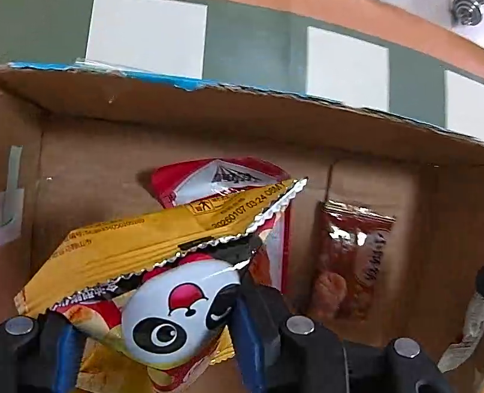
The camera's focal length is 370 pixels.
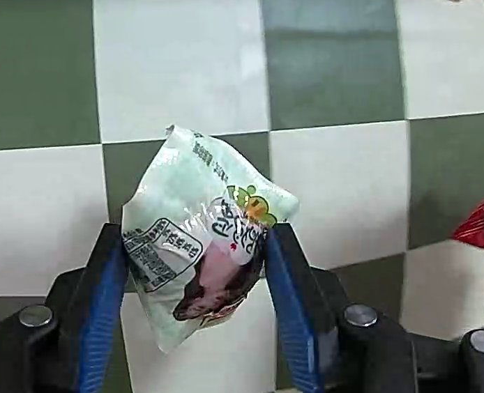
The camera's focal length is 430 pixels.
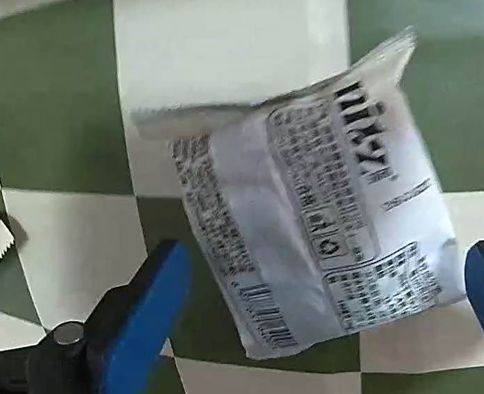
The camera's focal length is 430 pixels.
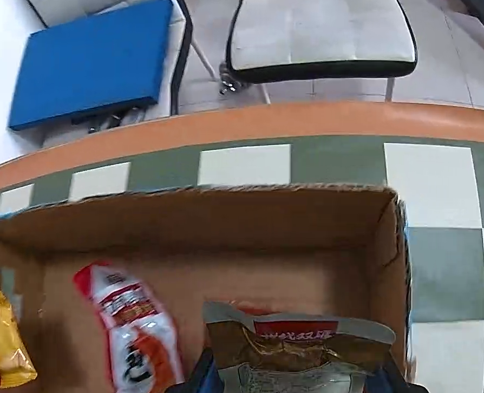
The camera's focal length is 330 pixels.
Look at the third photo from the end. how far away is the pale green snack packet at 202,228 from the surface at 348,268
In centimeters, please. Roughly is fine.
14

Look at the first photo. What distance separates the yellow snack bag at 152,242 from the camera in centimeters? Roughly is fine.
10

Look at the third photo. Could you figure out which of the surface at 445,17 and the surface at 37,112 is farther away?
surface at 37,112

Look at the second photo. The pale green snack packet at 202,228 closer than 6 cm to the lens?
nope

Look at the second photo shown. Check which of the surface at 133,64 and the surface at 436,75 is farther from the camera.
surface at 436,75

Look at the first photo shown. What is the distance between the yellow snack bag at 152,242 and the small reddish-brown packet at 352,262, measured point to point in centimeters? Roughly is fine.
20

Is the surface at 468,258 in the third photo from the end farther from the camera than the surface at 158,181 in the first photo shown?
yep

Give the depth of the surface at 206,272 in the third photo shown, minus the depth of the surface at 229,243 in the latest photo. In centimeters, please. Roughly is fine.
-9

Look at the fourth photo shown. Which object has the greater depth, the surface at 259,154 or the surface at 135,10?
surface at 135,10

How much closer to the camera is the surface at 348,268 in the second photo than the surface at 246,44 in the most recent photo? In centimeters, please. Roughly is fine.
48

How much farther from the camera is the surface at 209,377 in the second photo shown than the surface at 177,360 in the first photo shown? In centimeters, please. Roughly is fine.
14

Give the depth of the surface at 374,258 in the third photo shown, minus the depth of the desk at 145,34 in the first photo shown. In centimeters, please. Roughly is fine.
-10

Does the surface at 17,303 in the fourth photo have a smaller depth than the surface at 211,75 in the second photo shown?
nope

